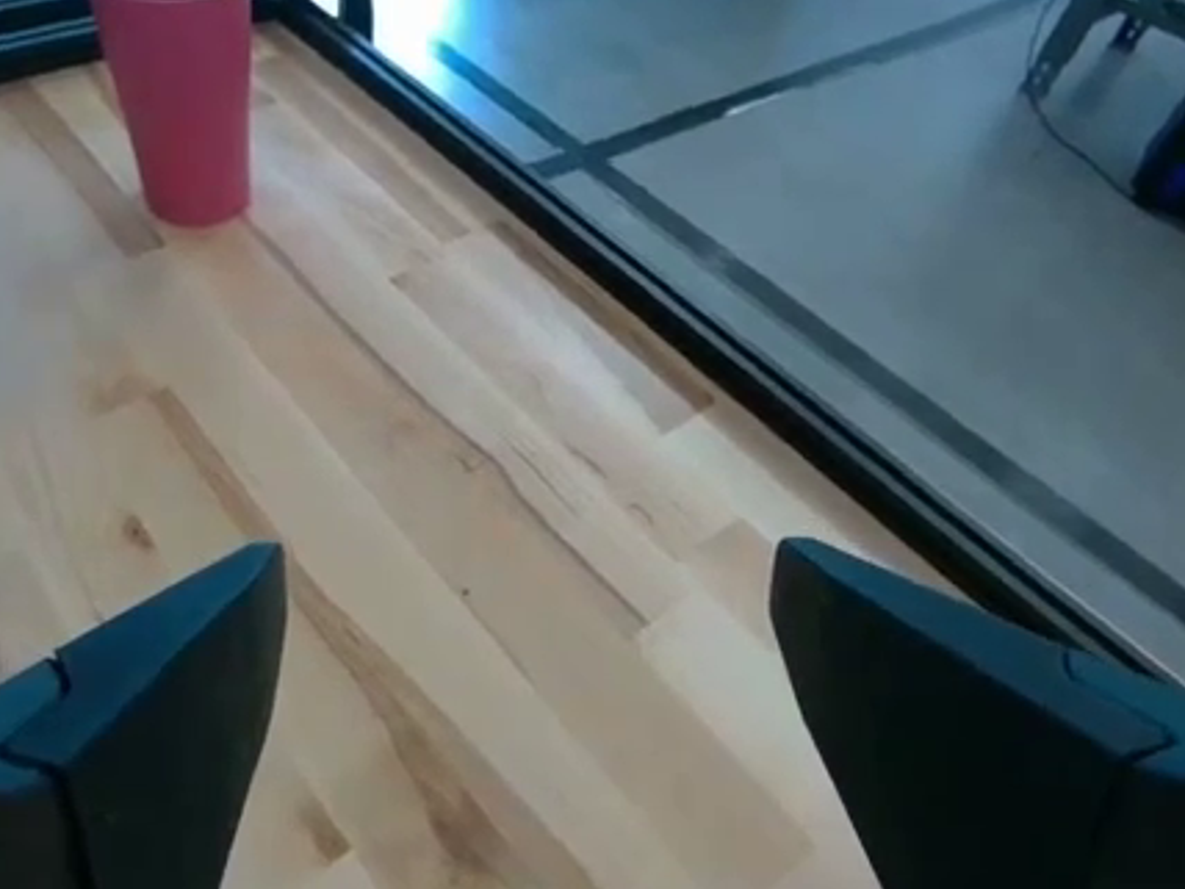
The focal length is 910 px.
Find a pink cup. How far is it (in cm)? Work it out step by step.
Pixel: (173, 26)
Edge pixels: (114, 84), (247, 84)
Size in pixels = 247 − 114 = 133 px
Physical size ≈ 6.4 cm
Depth = focal length × physical size ÷ size in pixels = 910 × 6.4 ÷ 133 = 43.8 cm
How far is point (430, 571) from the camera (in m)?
0.37
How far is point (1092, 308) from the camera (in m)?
1.92
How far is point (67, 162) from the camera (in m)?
0.53
